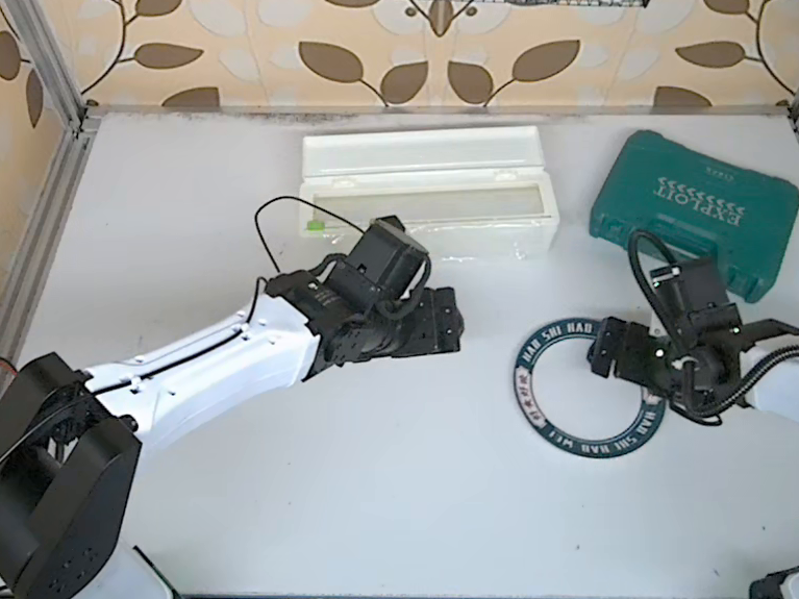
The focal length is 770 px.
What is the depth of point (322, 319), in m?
0.611
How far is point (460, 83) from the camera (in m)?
1.230
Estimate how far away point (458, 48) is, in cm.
117.3
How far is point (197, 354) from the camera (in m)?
0.527
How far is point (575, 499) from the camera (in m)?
0.860
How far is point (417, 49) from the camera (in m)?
1.171
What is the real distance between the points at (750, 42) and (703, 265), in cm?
56.7
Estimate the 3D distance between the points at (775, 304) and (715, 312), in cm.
33.6
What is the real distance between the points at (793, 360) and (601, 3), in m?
0.472
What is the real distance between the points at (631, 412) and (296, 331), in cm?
50.3
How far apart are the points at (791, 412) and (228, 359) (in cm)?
43.7
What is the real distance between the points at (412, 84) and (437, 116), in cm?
6.6
